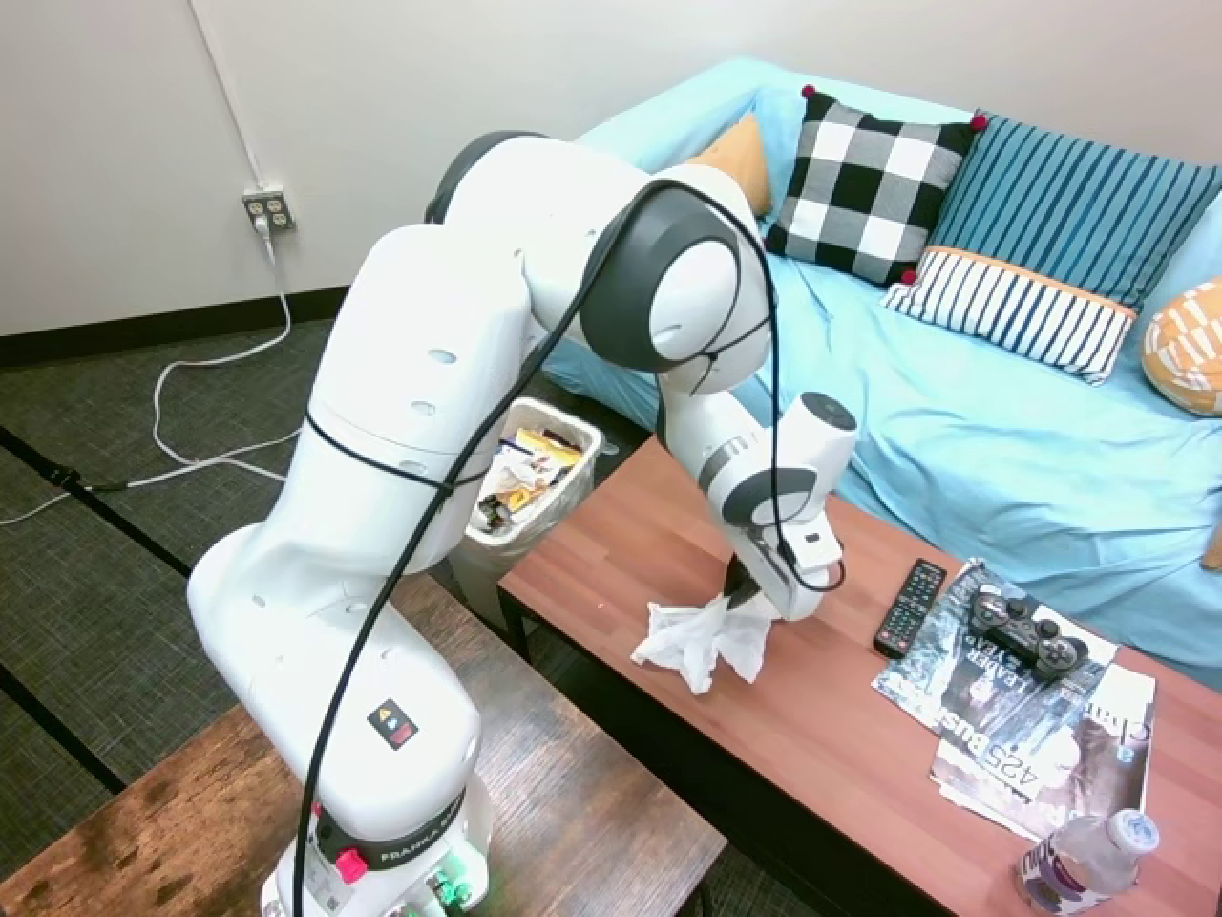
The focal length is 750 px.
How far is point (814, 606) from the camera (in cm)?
88.0
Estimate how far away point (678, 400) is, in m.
0.776
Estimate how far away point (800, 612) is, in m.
0.873
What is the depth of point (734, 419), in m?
0.790
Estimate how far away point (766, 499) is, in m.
0.748
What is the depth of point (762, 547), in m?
0.912
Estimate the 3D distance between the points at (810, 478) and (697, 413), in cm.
13.5
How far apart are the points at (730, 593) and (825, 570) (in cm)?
17.0
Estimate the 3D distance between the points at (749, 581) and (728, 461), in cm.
25.4
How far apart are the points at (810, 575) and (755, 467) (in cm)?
18.3
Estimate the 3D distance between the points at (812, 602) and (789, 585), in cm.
3.3
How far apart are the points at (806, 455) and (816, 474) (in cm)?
2.5
